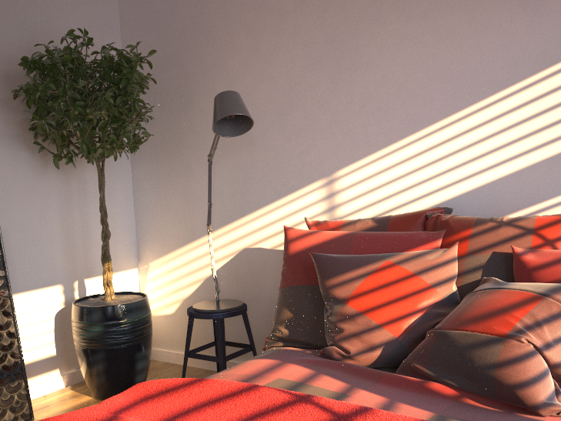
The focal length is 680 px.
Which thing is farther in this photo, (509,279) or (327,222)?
(327,222)

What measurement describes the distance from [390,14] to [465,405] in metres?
2.01

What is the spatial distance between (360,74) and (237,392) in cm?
201

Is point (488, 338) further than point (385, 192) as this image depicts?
No

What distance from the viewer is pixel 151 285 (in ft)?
14.7

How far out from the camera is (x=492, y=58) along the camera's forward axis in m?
3.07

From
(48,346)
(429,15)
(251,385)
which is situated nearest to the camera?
(251,385)

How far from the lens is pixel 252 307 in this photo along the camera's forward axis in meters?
4.00

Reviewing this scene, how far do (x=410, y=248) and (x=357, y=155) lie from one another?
77 cm

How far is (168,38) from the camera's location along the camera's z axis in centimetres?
418

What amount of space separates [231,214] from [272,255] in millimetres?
371

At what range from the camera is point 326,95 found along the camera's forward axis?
3.58 metres

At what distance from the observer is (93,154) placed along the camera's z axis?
3.59 meters

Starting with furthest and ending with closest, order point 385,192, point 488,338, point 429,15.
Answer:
1. point 385,192
2. point 429,15
3. point 488,338

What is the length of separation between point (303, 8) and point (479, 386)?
2.28m

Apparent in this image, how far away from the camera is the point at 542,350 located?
6.61 feet

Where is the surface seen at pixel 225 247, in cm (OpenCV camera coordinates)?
(-33, 22, 407)

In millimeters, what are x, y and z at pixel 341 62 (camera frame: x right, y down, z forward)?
(311, -752, 3512)

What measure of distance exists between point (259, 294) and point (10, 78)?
181 centimetres

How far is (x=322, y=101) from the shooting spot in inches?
142

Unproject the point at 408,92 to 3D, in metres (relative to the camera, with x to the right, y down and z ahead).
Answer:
(0.62, -0.57, 3.32)

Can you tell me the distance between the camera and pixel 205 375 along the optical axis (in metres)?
4.12

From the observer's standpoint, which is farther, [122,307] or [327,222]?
[122,307]
